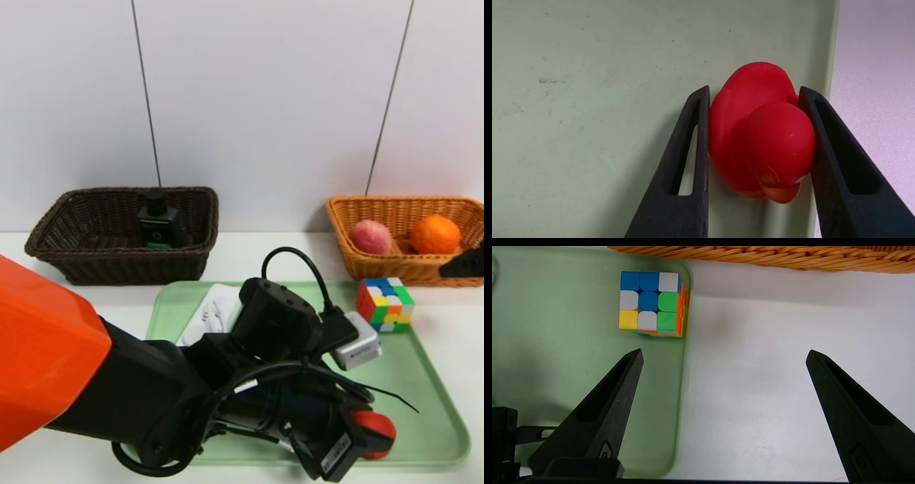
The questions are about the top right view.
**Give me the direct distance from the point at [757, 33] to the small red rubber duck located at [760, 137].**
7.6 centimetres

**Check whether the distance from the camera to the small red rubber duck located at [760, 137] is below 6 centimetres. Reply YES or NO.**
NO

**Find the distance between the point at [496, 35] and the camera.**
13.2 centimetres

**how far is the point at [844, 147] from the point at [496, 35] in real life**
14.0 centimetres

